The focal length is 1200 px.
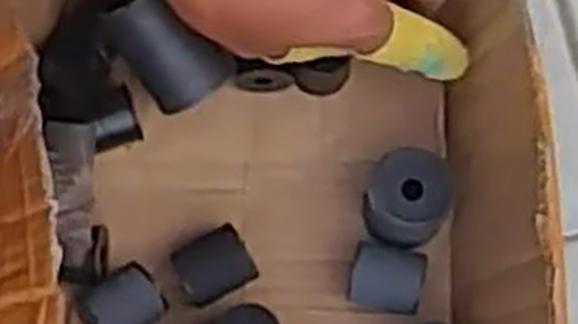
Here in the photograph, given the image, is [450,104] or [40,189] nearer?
[40,189]

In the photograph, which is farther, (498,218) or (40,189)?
(498,218)

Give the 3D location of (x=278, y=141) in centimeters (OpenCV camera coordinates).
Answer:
(-0.5, -1.1, 65.9)

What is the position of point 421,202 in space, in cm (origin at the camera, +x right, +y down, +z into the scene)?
(6.6, 2.1, 60.5)

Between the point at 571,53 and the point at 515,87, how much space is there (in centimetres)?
8.2

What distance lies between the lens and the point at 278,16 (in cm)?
52.8

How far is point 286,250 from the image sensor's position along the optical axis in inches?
25.44

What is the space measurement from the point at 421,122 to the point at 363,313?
0.11m

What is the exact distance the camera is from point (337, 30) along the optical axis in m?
0.54

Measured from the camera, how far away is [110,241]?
0.64 meters

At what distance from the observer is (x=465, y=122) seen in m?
0.64

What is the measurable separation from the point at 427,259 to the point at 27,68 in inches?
8.86

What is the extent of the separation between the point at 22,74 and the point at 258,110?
16.2 centimetres

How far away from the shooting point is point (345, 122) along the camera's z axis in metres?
0.66

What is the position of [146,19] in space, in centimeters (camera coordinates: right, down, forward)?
(-7.2, -7.1, 60.9)

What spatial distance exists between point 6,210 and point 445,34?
0.23 m

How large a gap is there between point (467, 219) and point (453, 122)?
53 millimetres

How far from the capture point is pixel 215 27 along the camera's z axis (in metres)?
0.53

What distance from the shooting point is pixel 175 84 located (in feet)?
2.03

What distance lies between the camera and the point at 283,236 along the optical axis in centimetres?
64.8
